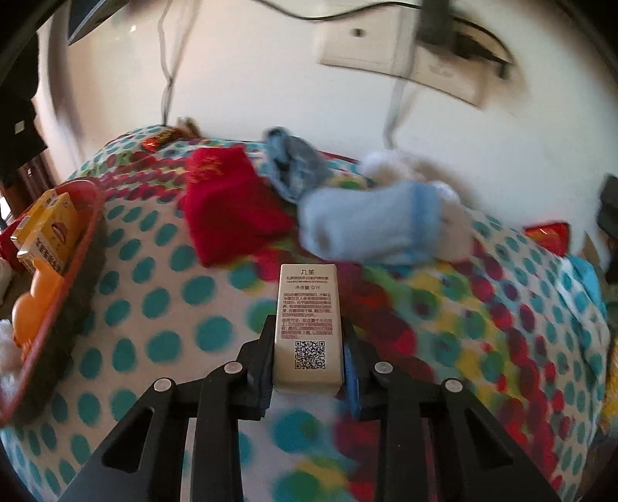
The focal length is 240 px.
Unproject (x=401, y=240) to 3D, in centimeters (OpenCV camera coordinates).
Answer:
(5.6, -1.3, 13.7)

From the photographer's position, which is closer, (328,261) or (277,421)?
(277,421)

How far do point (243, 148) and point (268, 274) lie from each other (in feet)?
0.381

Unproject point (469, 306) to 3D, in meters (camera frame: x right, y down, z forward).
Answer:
(0.120, 0.033, 0.145)

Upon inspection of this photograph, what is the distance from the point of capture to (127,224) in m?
0.182

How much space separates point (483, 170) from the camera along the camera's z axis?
7.86 inches

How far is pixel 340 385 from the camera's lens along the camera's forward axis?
85mm

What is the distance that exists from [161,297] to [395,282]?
0.529ft

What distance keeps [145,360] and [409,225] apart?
6.98 inches

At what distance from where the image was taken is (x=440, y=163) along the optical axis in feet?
0.726

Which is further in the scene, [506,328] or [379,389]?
[506,328]

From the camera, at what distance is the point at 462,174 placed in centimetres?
21.7

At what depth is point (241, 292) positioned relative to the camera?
0.480 ft

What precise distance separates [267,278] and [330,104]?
20.9 cm

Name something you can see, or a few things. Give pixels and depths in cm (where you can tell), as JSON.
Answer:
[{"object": "dotted cloth", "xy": [483, 309], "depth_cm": 14.3}, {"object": "blue sock", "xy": [371, 224], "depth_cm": 13.6}, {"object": "small box", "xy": [308, 328], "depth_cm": 9.8}, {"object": "wall socket", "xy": [390, 46]}, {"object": "red basin", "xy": [58, 301]}]

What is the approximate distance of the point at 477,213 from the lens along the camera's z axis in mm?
223

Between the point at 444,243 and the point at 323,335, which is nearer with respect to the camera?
the point at 323,335

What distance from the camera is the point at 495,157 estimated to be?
0.181 meters
